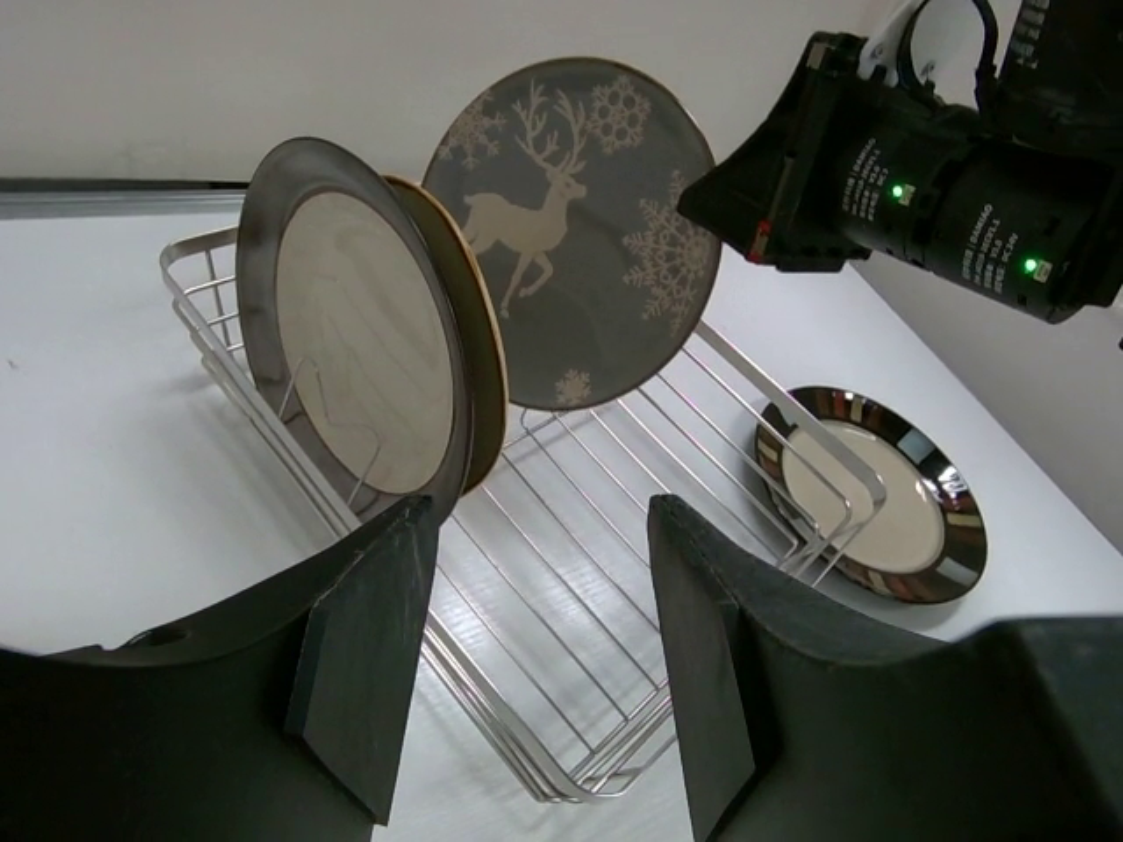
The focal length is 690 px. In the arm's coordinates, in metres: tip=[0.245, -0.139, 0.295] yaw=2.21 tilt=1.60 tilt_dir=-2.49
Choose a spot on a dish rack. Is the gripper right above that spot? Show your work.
Dish rack: at (544, 644)
Going straight down, the gripper lands at: (403, 804)
Offset right in the picture ≈ 0.074 m
Offset up in the picture ≈ 0.097 m
Picture right, in the arm's axes = (cos(yaw), sin(yaw)) = (cos(2.21), sin(2.21)) = (-0.597, 0.803)
Picture up, in the arm's axes = (-sin(yaw), cos(yaw)) = (-0.803, -0.597)
Move = offset right × picture right + offset up × picture up = 0.074 × (-0.597, 0.803) + 0.097 × (-0.803, -0.597) = (-0.122, 0.002) m
Goal = tip + move = (0.245, -0.139) + (-0.122, 0.002) = (0.123, -0.137) m
Distance to move = √((-0.122)² + 0.002²) = 0.122 m
Lined up (within 0.02 m)? 0.122 ≥ 0.02, so no
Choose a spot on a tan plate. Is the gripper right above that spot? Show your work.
Tan plate: at (453, 258)
Going straight down, the gripper lands at: (403, 804)
Offset right in the picture ≈ -0.026 m, ignoring height (the point only appears right of the landing spot because of the viewpoint)
Offset up in the picture ≈ 0.198 m
Picture right, in the arm's axes = (cos(yaw), sin(yaw)) = (cos(2.21), sin(2.21)) = (-0.597, 0.803)
Picture up, in the arm's axes = (-sin(yaw), cos(yaw)) = (-0.803, -0.597)
Move = offset right × picture right + offset up × picture up = -0.026 × (-0.597, 0.803) + 0.198 × (-0.803, -0.597) = (-0.143, -0.139) m
Goal = tip + move = (0.245, -0.139) + (-0.143, -0.139) = (0.102, -0.278) m
Distance to move = √((-0.143)² + (-0.139)²) = 0.199 m
Lined up (within 0.02 m)? 0.199 ≥ 0.02, so no
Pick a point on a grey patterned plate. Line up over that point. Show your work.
Grey patterned plate: at (564, 171)
Going straight down, the gripper lands at: (403, 804)
Offset right in the picture ≈ 0.027 m
Offset up in the picture ≈ 0.300 m
Picture right, in the arm's axes = (cos(yaw), sin(yaw)) = (cos(2.21), sin(2.21)) = (-0.597, 0.803)
Picture up, in the arm's axes = (-sin(yaw), cos(yaw)) = (-0.803, -0.597)
Move = offset right × picture right + offset up × picture up = 0.027 × (-0.597, 0.803) + 0.300 × (-0.803, -0.597) = (-0.257, -0.157) m
Goal = tip + move = (0.245, -0.139) + (-0.257, -0.157) = (-0.012, -0.296) m
Distance to move = √((-0.257)² + (-0.157)²) = 0.301 m
Lined up already (within 0.02 m)? 0.301 ≥ 0.02, so no
